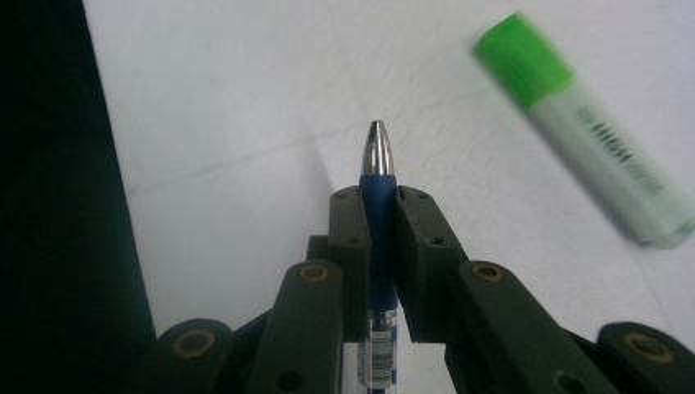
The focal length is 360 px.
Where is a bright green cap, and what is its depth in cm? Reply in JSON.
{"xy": [517, 53], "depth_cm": 15.7}
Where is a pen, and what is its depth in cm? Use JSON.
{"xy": [377, 179], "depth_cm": 10.3}
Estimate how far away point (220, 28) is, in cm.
16.8
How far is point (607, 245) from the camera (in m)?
0.157
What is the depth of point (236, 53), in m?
0.166
